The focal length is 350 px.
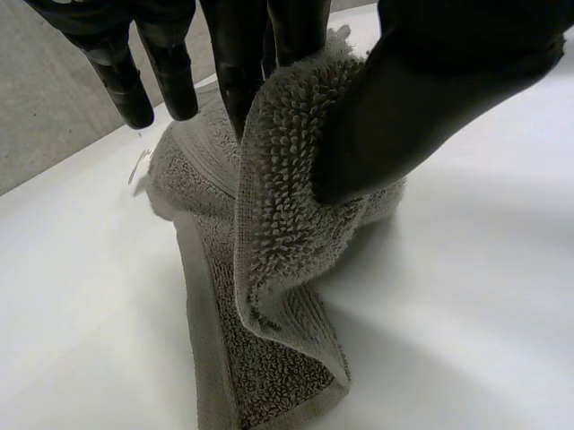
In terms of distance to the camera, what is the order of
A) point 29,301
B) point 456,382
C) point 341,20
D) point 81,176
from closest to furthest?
1. point 456,382
2. point 29,301
3. point 81,176
4. point 341,20

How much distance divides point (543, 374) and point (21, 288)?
1.375 ft

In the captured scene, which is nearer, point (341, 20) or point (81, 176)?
point (81, 176)

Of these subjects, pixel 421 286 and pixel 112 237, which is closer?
pixel 421 286

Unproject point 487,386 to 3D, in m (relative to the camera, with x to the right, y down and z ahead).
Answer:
(0.090, 0.076, 0.157)

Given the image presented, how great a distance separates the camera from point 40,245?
0.399 meters

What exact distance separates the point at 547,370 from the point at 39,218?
547 mm

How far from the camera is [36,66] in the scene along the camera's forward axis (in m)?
0.601

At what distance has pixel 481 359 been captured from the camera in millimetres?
166

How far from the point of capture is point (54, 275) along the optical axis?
0.339 metres

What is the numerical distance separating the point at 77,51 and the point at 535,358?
2.554ft

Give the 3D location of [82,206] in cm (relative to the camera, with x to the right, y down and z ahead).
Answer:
(-26.4, -1.5, 44.9)

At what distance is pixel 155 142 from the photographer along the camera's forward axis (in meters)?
0.550

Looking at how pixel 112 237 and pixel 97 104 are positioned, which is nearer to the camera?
pixel 112 237

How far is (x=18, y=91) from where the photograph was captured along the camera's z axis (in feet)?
1.943

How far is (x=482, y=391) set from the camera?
15.5cm

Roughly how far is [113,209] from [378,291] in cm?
33.2

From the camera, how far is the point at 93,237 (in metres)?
0.372

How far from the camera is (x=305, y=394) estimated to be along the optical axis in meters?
0.154

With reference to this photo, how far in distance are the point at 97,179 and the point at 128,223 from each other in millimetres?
185

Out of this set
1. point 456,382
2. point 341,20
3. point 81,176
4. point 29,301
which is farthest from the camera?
point 341,20

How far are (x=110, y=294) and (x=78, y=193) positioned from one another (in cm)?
26.7

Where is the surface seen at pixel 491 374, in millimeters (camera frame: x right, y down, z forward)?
(94, 72, 160)
